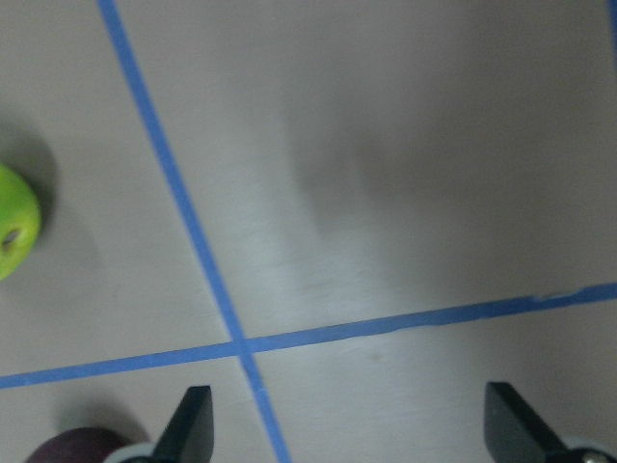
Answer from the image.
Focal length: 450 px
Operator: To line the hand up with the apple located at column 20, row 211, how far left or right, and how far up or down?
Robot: left 0.182m and up 0.058m
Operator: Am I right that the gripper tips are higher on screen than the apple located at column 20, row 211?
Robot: no
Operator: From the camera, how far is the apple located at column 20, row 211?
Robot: roughly 0.260m
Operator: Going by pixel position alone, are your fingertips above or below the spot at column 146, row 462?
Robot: above
